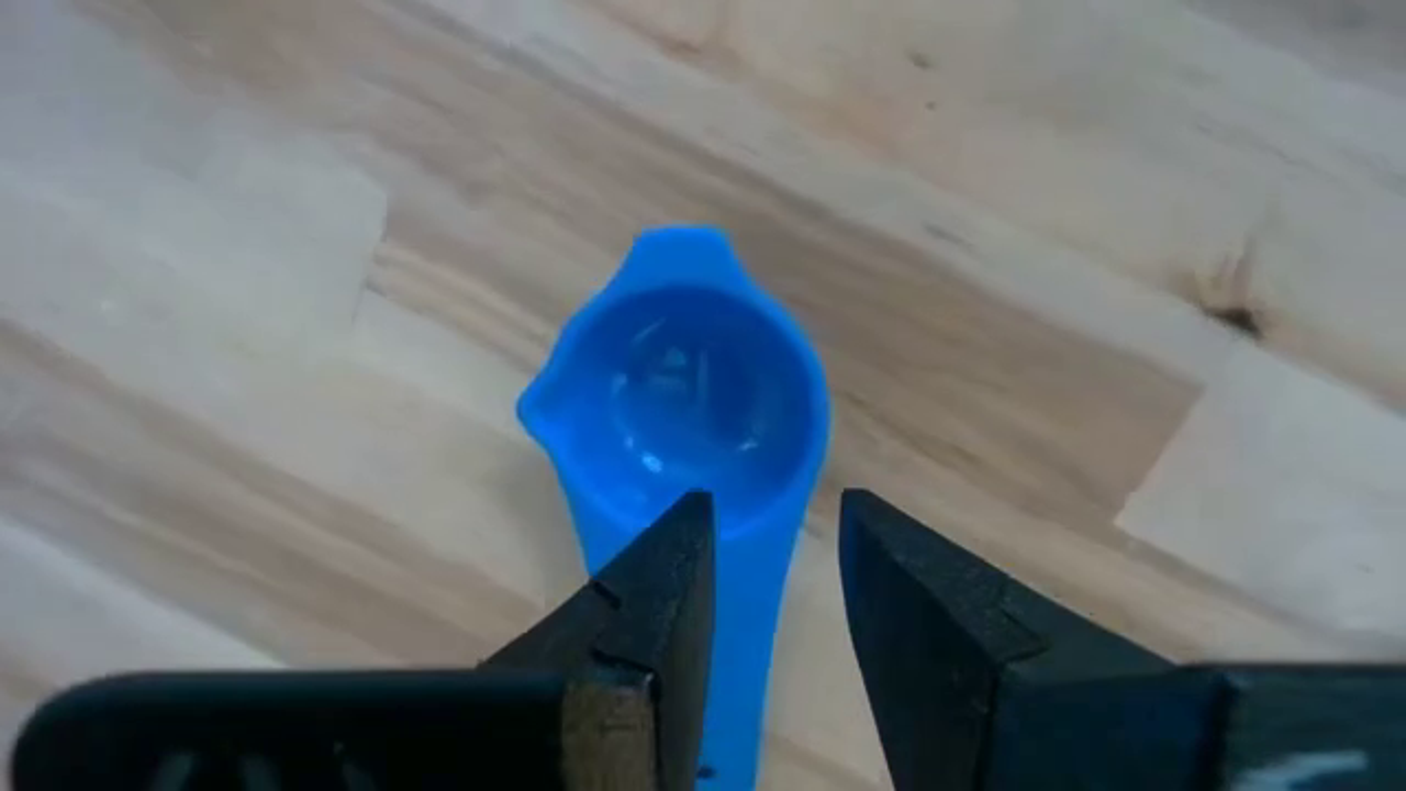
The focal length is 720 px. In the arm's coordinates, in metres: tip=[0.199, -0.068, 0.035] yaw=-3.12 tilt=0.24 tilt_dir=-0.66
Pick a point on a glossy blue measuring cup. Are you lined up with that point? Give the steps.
Glossy blue measuring cup: at (675, 398)
Where the gripper would land: (796, 467)
Error right in the picture: about -0.025 m
Error up in the picture: about 0.012 m
Picture right, in the arm's axes = (cos(yaw), sin(yaw)) = (cos(-3.12), sin(-3.12)) = (-1.000, -0.022)
Picture up, in the arm's axes = (-sin(yaw), cos(yaw)) = (0.022, -1.000)
Move = error right * picture right + error up * picture up = -0.025 * (-1.000, -0.022) + 0.012 * (0.022, -1.000) = (0.025, -0.011) m
New position = tip + move = (0.199, -0.068) + (0.025, -0.011) = (0.224, -0.079) m
Distance to move = sqrt(0.025^2 + (-0.011)^2) = 0.027 m
Lined up (within 0.02 m)? 0.027 >= 0.02, so no
